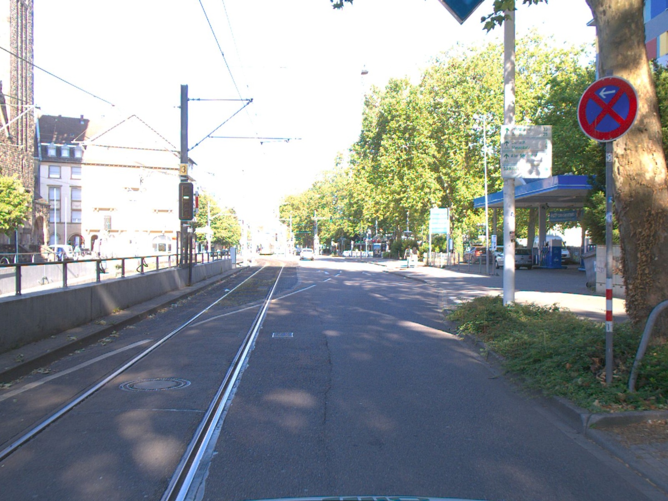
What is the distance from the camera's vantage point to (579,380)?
6.74 metres

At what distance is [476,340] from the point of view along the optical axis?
11.1m

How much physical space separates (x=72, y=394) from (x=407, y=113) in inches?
2300

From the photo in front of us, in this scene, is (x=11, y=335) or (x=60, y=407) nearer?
(x=60, y=407)

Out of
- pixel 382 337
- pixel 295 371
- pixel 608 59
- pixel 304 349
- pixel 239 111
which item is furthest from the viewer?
pixel 239 111

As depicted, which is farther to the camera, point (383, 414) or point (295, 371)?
point (295, 371)

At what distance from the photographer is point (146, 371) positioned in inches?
339

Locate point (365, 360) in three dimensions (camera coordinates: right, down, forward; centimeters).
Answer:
(46, 151, 969)

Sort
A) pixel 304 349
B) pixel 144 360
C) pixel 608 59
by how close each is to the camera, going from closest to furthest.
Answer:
pixel 608 59
pixel 144 360
pixel 304 349

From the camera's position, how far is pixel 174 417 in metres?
6.20

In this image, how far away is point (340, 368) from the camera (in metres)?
8.97

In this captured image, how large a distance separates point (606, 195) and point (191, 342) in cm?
1525

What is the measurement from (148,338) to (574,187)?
27.4m

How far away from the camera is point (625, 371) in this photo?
657cm

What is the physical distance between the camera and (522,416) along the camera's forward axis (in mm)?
6559

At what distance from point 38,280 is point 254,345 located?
77.2ft

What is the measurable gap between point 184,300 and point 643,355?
1535cm

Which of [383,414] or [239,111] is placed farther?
[239,111]

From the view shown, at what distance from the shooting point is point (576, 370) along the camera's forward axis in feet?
22.7

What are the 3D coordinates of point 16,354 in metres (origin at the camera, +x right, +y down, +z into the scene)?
(-4.21, 1.31, 9.00)

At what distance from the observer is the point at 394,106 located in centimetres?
6213

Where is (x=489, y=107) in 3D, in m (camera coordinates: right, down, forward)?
(13.94, -12.12, 59.98)

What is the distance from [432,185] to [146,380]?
58337mm
